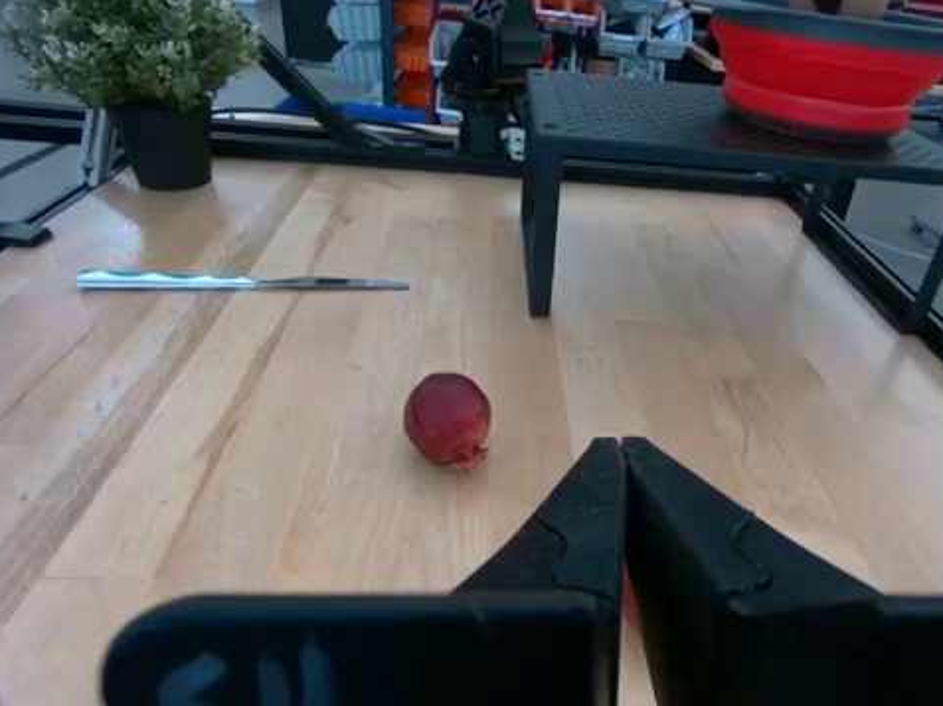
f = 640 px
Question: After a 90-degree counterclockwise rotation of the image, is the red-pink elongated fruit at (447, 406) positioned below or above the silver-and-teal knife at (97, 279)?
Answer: Above.

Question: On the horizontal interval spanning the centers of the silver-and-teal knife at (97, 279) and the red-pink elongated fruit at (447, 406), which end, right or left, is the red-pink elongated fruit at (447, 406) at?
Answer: Right.

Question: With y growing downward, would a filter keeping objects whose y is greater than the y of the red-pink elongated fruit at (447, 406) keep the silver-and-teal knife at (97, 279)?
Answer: No.

